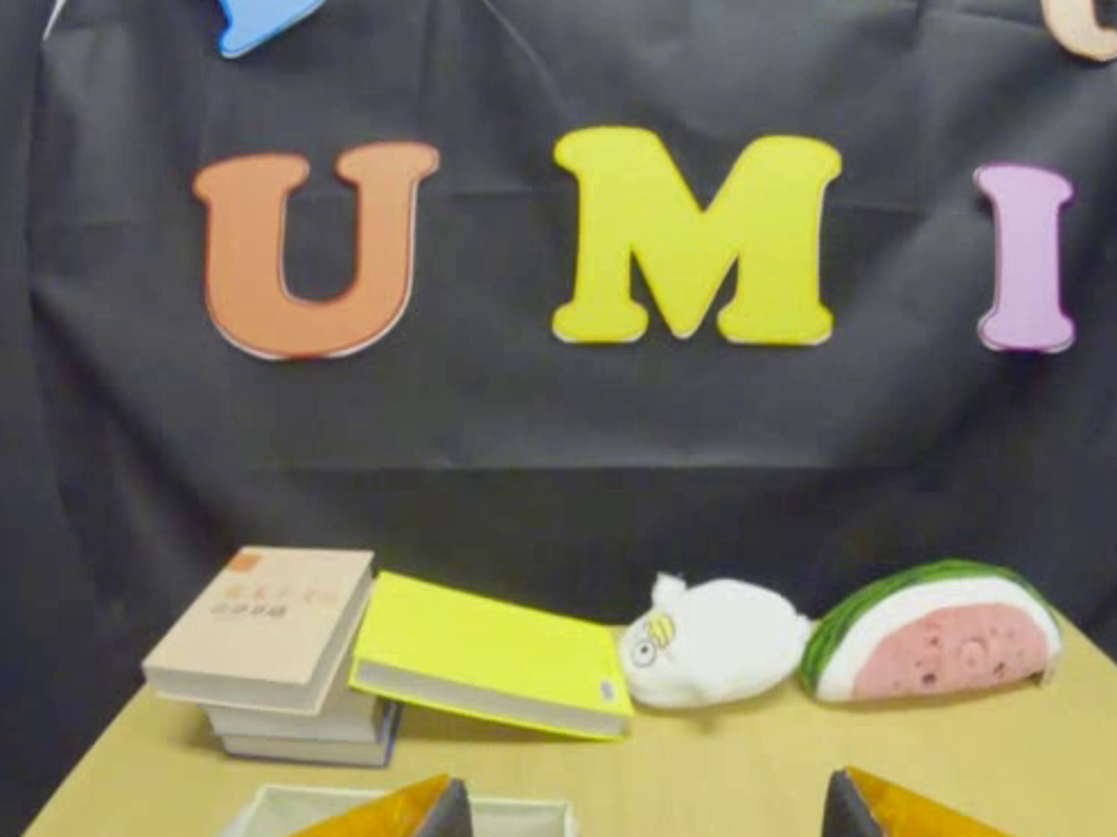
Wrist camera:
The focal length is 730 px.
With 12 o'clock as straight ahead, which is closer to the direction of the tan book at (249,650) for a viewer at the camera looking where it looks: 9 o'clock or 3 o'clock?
9 o'clock
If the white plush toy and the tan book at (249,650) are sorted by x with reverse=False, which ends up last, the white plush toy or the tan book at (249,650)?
the white plush toy
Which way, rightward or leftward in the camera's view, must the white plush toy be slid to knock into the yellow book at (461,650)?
leftward
